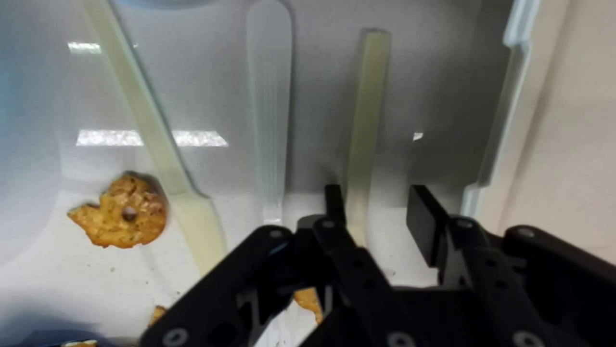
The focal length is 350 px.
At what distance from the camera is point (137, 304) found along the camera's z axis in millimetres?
186

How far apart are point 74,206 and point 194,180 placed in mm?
54

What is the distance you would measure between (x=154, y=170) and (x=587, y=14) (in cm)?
19.4

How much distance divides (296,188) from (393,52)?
73mm

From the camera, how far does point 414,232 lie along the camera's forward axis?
0.167 m

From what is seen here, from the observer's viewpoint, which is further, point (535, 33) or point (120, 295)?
point (120, 295)

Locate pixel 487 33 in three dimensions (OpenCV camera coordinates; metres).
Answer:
(0.073, -0.059, 0.146)

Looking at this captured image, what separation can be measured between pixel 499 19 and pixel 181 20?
4.95 inches

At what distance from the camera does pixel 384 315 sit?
0.246 ft

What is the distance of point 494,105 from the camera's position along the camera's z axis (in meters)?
0.160

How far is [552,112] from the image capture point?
0.537 ft

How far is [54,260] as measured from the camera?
0.168m

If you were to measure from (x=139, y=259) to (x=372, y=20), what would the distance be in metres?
0.153

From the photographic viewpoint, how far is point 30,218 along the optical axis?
15.8 centimetres

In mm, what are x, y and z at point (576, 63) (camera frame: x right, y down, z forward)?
(116, -49, 155)

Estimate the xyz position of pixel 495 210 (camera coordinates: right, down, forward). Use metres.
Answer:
(0.097, 0.019, 0.185)

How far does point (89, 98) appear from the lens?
0.456 ft

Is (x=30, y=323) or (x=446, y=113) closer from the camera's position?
(x=446, y=113)

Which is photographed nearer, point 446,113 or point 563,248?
point 563,248

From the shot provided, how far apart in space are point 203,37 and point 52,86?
61mm

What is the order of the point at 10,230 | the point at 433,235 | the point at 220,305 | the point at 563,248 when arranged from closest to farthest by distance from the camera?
1. the point at 220,305
2. the point at 563,248
3. the point at 433,235
4. the point at 10,230

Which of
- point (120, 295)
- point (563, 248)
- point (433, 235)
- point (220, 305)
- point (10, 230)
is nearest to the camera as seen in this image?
point (220, 305)

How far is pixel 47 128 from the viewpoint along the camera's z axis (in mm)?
142
